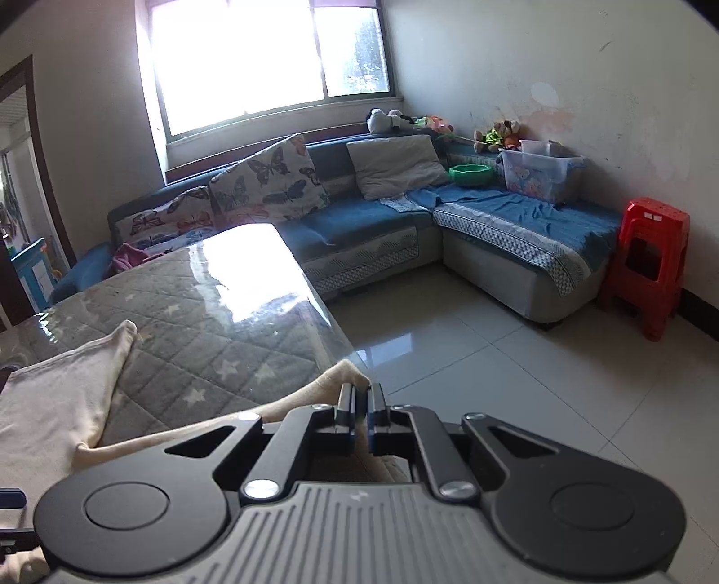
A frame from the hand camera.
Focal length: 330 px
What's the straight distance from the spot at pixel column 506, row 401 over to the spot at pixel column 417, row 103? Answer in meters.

roughly 2.58 m

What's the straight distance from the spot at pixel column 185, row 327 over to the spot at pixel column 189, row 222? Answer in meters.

roughly 1.59 m

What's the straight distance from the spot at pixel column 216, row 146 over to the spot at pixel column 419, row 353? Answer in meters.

roughly 2.22 m

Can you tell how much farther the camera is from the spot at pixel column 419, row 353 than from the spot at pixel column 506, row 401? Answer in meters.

roughly 0.27 m

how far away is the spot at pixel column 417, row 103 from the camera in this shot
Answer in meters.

roughly 2.47 m

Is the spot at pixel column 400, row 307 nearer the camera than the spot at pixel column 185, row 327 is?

no

